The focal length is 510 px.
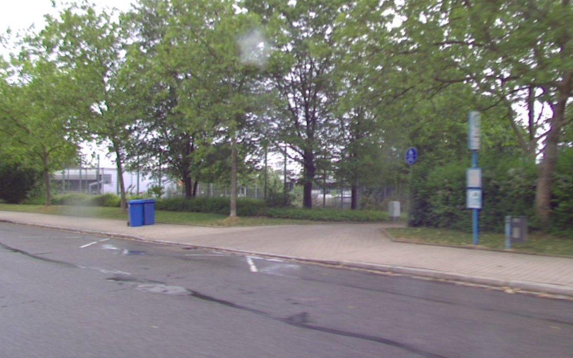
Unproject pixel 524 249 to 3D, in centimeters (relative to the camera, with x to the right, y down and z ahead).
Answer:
(552, 160, 1142)

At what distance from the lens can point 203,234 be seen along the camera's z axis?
18095 millimetres

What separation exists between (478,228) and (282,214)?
12325 mm

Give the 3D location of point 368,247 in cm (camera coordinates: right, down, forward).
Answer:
(214, 173, 1310)

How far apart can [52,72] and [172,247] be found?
73.3 ft

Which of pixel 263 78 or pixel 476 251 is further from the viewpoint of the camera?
pixel 263 78

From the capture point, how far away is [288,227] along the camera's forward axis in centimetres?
1961

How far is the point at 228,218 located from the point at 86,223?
7.46 metres

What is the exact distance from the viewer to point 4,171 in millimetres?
46923

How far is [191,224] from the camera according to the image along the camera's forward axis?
21649mm

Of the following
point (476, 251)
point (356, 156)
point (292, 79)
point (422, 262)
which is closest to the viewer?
point (422, 262)

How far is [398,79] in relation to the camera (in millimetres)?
16308

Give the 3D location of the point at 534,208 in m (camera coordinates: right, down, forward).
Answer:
(6.80, 0.79, 13.53)

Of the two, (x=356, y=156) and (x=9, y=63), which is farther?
(x=9, y=63)

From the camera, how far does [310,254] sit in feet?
41.0

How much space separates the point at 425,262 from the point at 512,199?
4821 mm

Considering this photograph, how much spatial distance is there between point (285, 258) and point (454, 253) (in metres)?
3.99

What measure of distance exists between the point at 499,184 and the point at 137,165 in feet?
80.1

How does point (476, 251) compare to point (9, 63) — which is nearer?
point (476, 251)

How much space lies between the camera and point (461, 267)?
9912 millimetres

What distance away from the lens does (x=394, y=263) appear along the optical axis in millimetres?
10620

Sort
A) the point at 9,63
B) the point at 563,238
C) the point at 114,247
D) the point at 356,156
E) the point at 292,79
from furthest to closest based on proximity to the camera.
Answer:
the point at 9,63 > the point at 356,156 > the point at 292,79 > the point at 114,247 > the point at 563,238

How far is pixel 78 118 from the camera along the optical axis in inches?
1039
